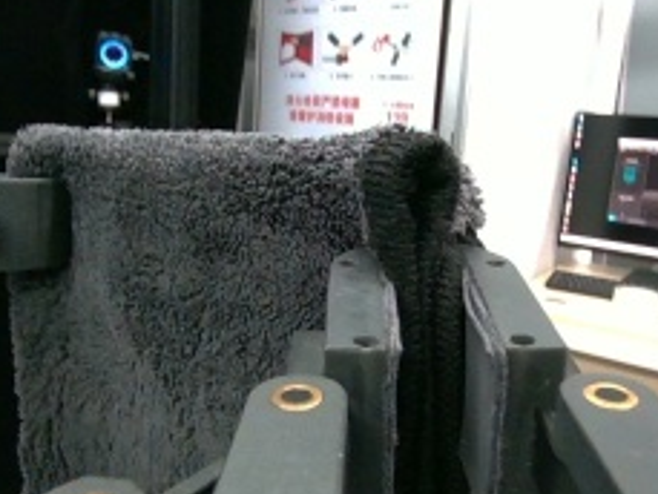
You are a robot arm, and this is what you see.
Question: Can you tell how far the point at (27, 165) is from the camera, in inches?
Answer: 6.8 inches

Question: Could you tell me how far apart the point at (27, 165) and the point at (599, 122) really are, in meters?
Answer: 1.618 meters

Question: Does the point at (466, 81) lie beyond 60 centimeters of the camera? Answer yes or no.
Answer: yes

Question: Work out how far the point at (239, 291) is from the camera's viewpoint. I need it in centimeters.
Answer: 13.8 centimeters

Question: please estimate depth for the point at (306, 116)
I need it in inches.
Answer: 61.1 inches

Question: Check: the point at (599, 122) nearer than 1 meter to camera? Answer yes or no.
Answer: no

